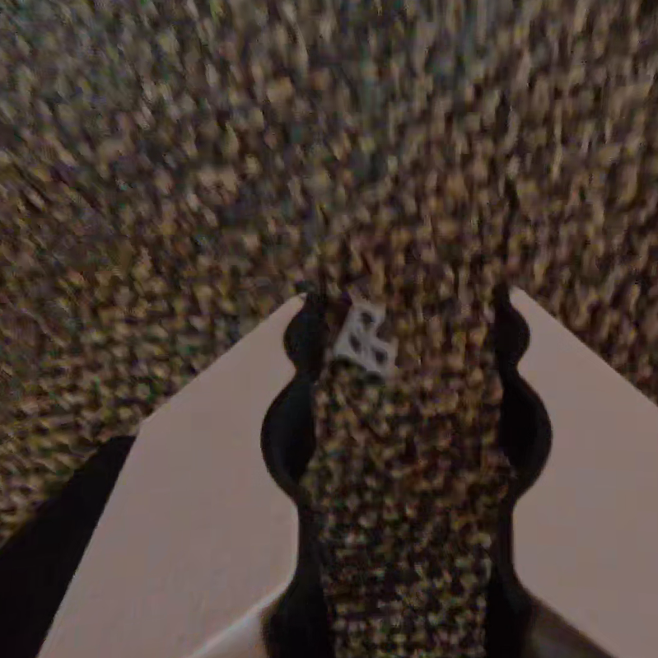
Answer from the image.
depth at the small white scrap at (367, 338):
0.16 metres.
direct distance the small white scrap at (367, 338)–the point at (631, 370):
0.06 metres.
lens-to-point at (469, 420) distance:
0.16 metres.
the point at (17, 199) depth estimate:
0.19 metres.
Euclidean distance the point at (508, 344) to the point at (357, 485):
0.07 metres.
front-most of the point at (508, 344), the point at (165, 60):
The point at (508, 344).
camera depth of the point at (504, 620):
0.07 metres.
